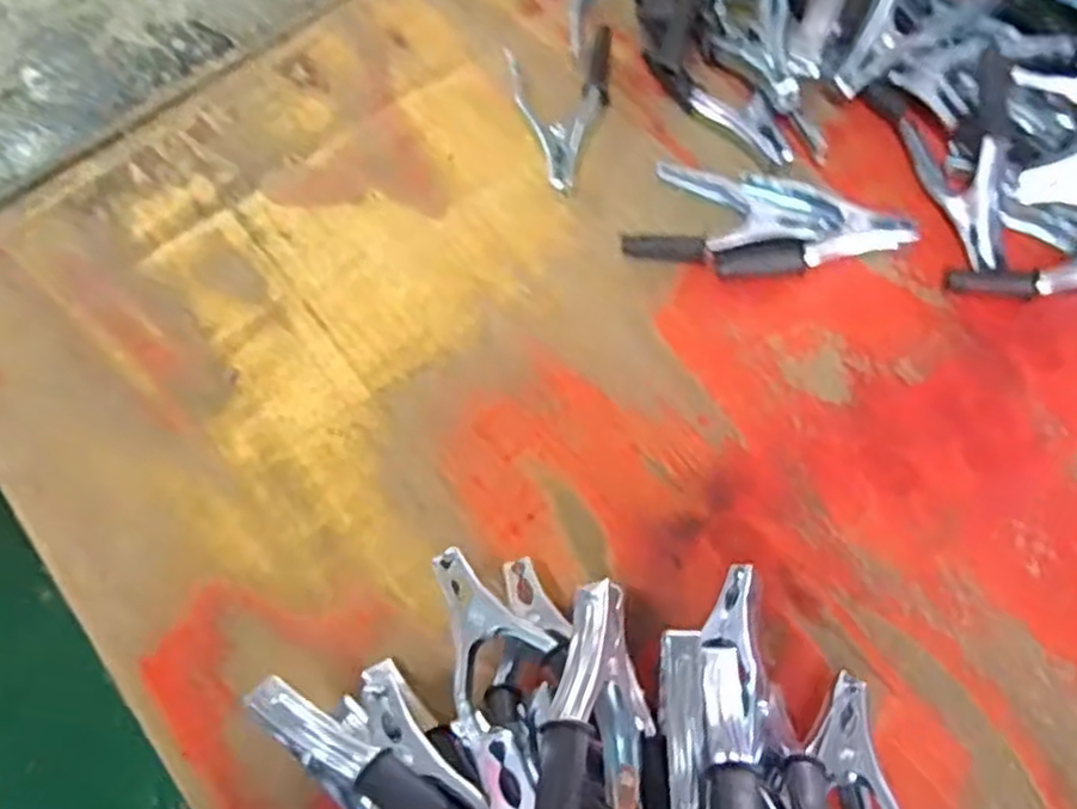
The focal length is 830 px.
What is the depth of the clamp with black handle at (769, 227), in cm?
60.0
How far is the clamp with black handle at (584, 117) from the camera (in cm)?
63.2
